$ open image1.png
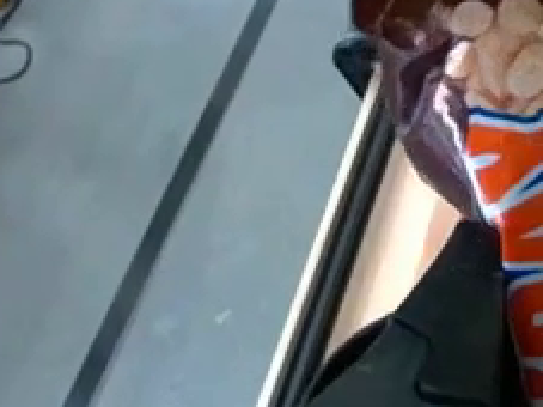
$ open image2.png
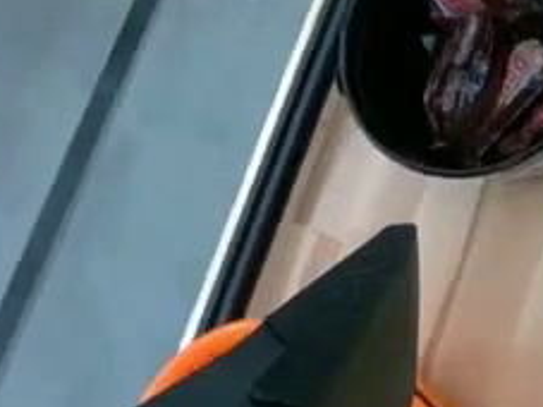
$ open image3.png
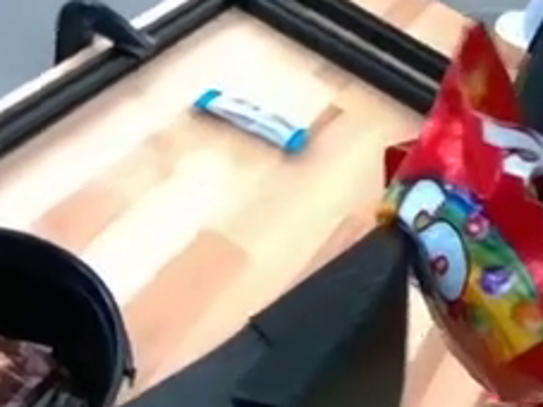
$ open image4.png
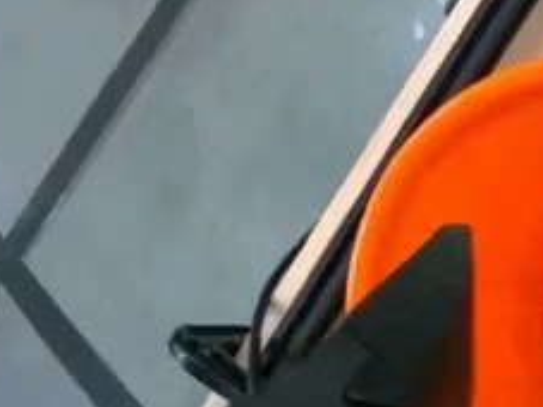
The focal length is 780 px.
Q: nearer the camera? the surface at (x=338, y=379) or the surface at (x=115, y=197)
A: The surface at (x=338, y=379)
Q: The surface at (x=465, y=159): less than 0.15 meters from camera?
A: Nope
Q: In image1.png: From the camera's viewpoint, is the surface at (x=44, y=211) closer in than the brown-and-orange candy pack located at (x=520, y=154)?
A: Nope
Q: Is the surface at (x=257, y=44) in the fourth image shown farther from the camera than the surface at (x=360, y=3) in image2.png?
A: Yep
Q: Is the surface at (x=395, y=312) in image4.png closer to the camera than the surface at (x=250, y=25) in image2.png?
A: Yep
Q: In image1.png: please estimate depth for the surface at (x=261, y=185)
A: 1.87 meters
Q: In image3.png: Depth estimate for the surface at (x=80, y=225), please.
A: 0.57 meters
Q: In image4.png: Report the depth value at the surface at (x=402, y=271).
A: 0.09 meters
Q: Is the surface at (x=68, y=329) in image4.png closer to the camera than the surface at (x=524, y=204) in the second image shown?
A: Nope
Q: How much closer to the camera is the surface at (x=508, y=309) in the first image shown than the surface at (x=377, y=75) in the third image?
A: 0.63 meters
